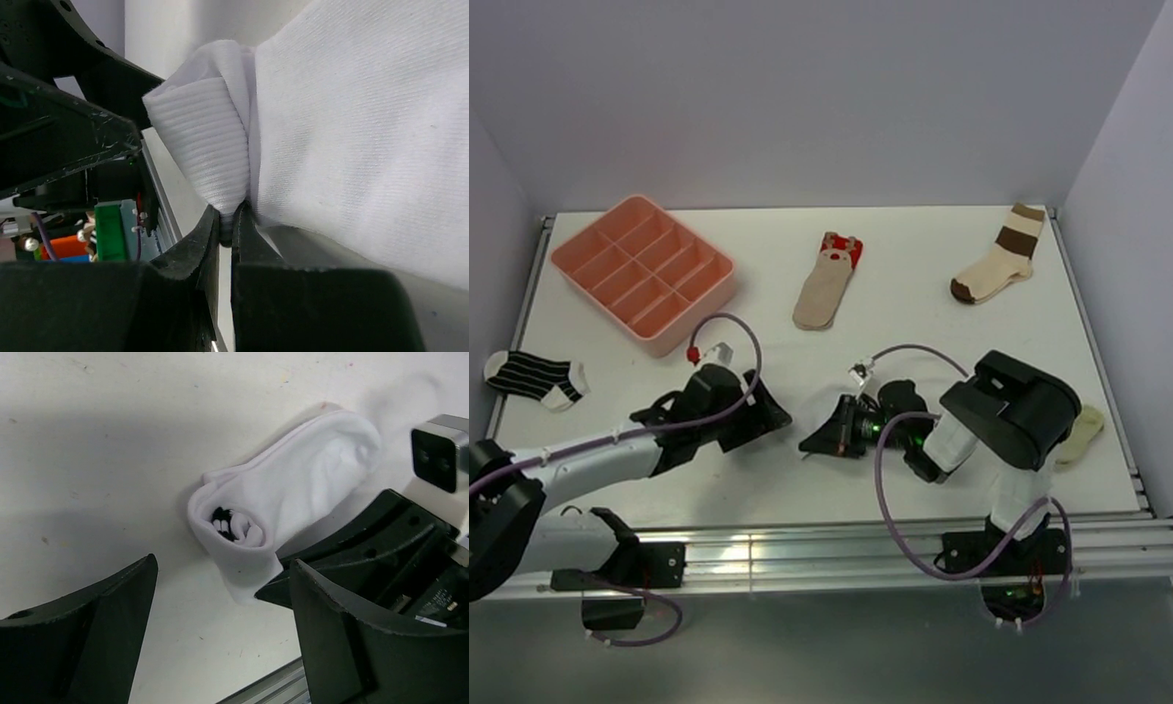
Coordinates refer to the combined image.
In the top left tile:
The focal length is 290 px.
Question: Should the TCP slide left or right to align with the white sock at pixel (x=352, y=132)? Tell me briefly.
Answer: Hmm, right.

